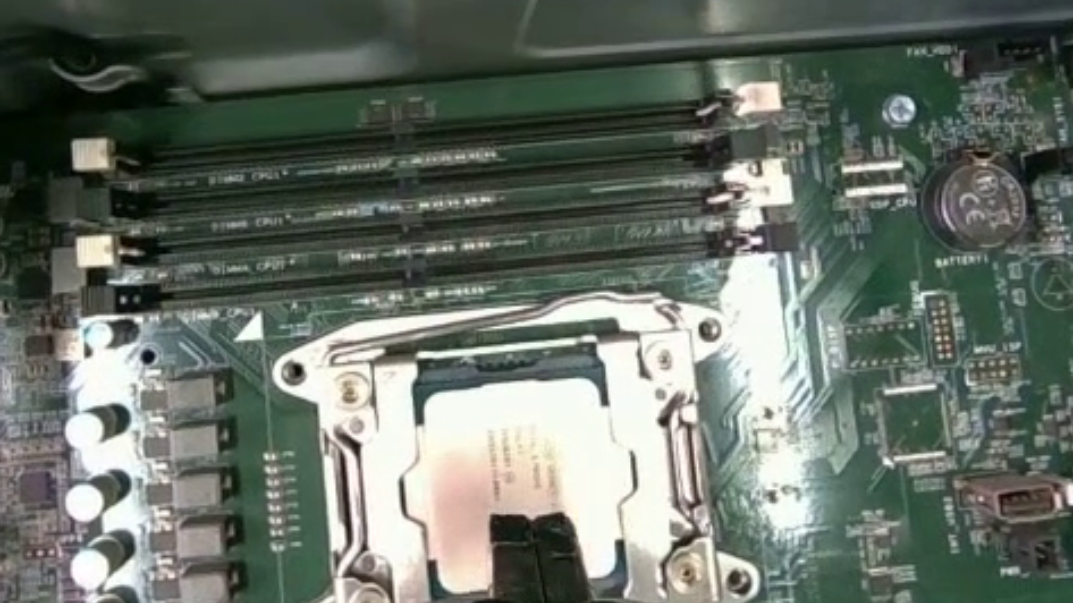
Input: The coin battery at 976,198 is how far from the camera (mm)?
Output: ~205 millimeters
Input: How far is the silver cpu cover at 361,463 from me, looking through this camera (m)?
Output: ~0.193 meters
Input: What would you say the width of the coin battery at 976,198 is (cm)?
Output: ~2.4 centimeters
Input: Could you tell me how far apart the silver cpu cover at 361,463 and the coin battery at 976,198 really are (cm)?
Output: ~15.1 centimeters
